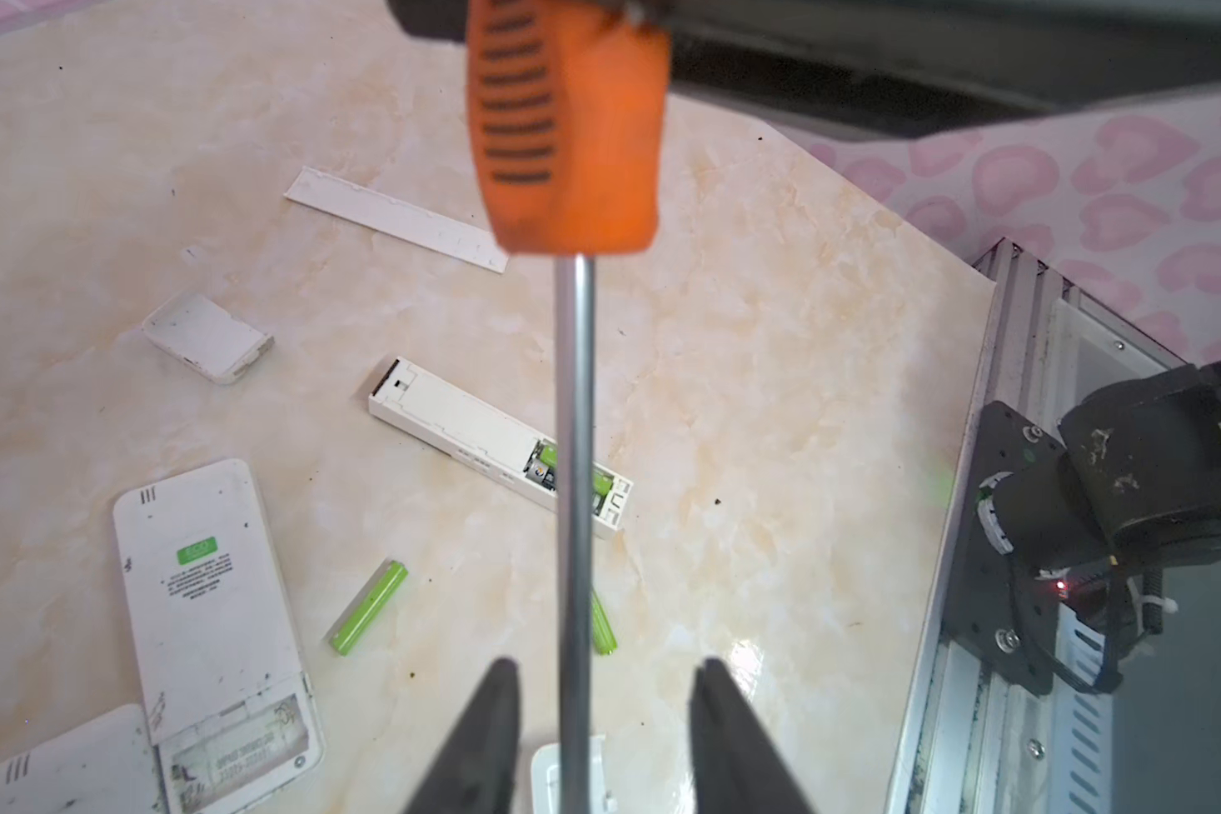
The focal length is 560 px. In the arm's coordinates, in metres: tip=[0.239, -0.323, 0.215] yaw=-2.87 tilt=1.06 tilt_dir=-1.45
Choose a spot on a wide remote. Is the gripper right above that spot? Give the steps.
Wide remote: at (215, 632)
Where the gripper would land: (485, 735)
Gap right in the picture ≈ -0.120 m
Gap up in the picture ≈ 0.034 m
Picture right, in the arm's axes = (cos(yaw), sin(yaw)) = (cos(-2.87), sin(-2.87)) = (-0.963, -0.268)
Picture up, in the arm's axes = (-sin(yaw), cos(yaw)) = (0.268, -0.963)
Move = gap right × picture right + gap up × picture up = -0.120 × (-0.963, -0.268) + 0.034 × (0.268, -0.963) = (0.125, -0.001) m
Goal = tip + move = (0.239, -0.323) + (0.125, -0.001) = (0.364, -0.324) m
Distance to move = √(0.125² + (-0.001)²) = 0.125 m
Lined up (within 0.02 m)? 0.125 ≥ 0.02, so no
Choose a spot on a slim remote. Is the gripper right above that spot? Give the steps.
Slim remote: at (465, 435)
Where the gripper would land: (485, 735)
Gap right in the picture ≈ -0.026 m
Gap up in the picture ≈ 0.130 m
Picture right, in the arm's axes = (cos(yaw), sin(yaw)) = (cos(-2.87), sin(-2.87)) = (-0.963, -0.268)
Picture up, in the arm's axes = (-sin(yaw), cos(yaw)) = (0.268, -0.963)
Move = gap right × picture right + gap up × picture up = -0.026 × (-0.963, -0.268) + 0.130 × (0.268, -0.963) = (0.060, -0.118) m
Goal = tip + move = (0.239, -0.323) + (0.060, -0.118) = (0.299, -0.441) m
Distance to move = √(0.060² + (-0.118)²) = 0.132 m
Lined up (within 0.02 m)? 0.132 ≥ 0.02, so no
